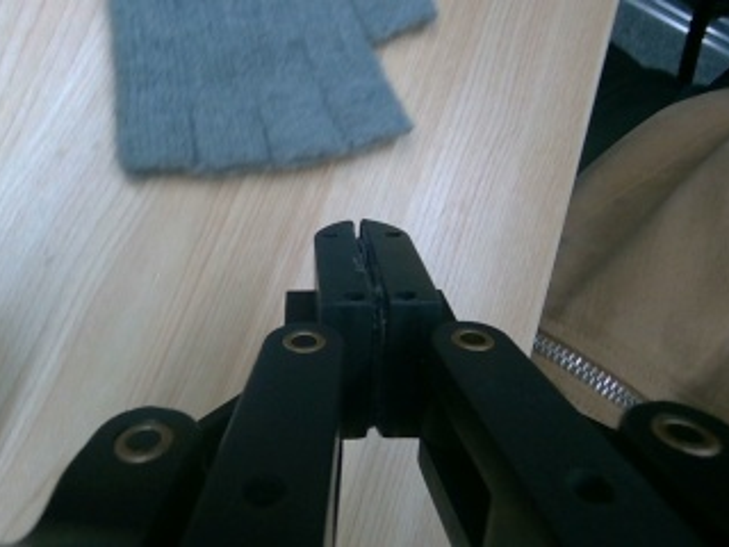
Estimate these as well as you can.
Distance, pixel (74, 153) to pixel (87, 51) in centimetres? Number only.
3.4
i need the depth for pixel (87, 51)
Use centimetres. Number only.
14.9
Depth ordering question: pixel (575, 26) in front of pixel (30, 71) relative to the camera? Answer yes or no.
No
